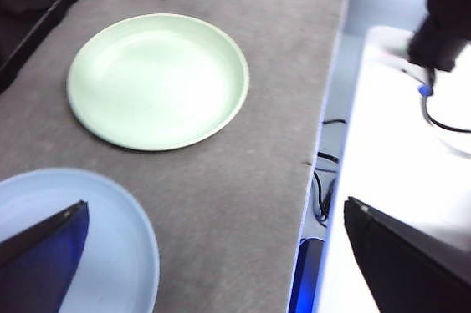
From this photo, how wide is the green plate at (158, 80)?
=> It measures about 20.5 cm.
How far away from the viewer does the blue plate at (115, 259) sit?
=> 33.9 cm or so.
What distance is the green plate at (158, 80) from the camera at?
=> Approximately 45.5 cm.
